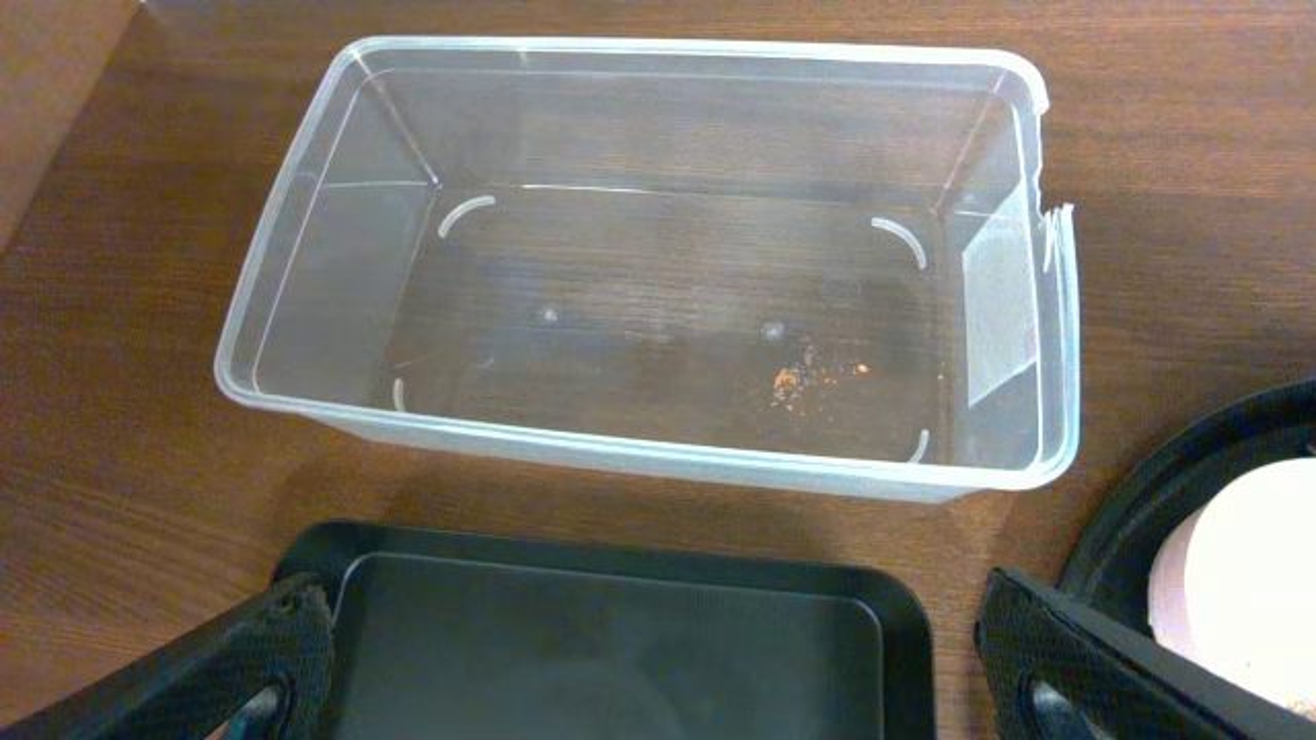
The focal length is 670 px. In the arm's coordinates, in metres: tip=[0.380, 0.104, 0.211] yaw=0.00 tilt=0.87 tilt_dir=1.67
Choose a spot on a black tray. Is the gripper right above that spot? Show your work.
Black tray: at (508, 638)
Going straight down, the gripper lands at: (711, 640)
Offset right in the picture: about -0.091 m
Offset up in the picture: about 0.001 m
Picture right, in the arm's axes = (cos(yaw), sin(yaw)) = (cos(0.00), sin(0.00)) = (1.000, 0.000)
Picture up, in the arm's axes = (-sin(yaw), cos(yaw)) = (0.000, 1.000)
Move = offset right * picture right + offset up * picture up = -0.091 * (1.000, 0.000) + 0.001 * (0.000, 1.000) = (-0.091, 0.001) m
Target = tip + move = (0.380, 0.104) + (-0.091, 0.001) = (0.289, 0.105) m
Distance to move = sqrt((-0.091)^2 + 0.001^2) = 0.091 m
Lined up (within 0.02 m)? 0.091 >= 0.02, so no
